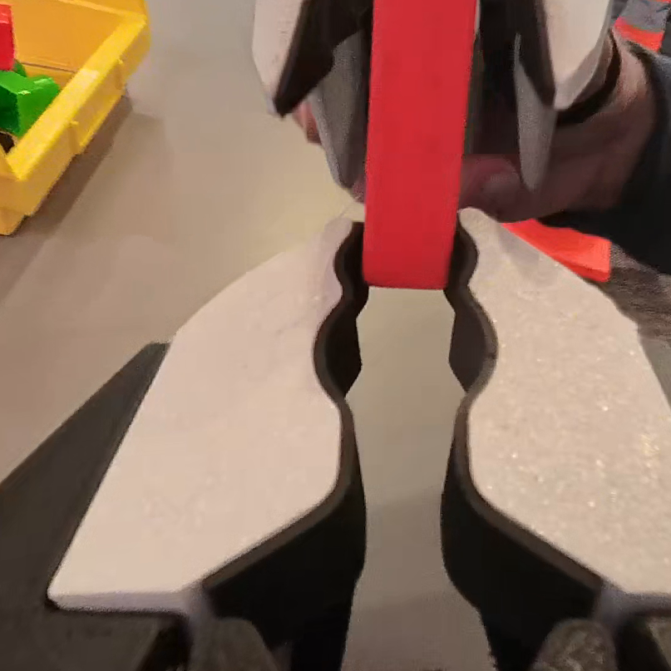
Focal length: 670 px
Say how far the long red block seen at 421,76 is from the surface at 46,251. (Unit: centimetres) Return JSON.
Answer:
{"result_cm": 34.9}
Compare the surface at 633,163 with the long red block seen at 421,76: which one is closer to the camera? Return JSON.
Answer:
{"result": "long red block seen at 421,76"}
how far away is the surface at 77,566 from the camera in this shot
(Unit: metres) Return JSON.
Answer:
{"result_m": 0.071}
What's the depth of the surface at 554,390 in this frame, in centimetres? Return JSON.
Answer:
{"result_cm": 8.3}
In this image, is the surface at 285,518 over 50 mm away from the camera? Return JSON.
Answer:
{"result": true}
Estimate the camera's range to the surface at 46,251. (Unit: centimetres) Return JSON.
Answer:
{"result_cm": 40.0}
